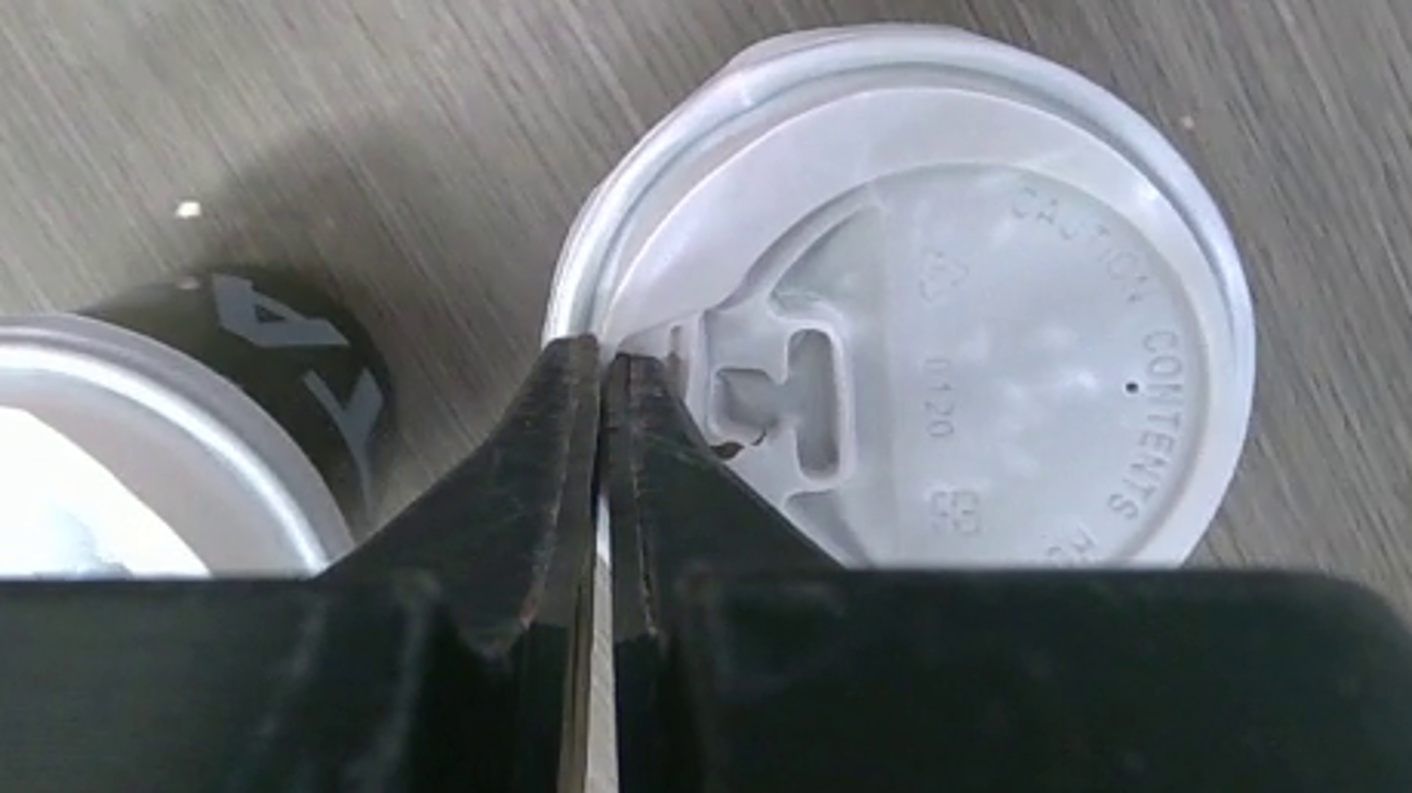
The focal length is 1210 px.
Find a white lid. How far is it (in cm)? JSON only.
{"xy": [921, 268], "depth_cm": 15.0}
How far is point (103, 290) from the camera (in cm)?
25.9
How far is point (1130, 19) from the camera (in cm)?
23.2
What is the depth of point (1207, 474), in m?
0.157
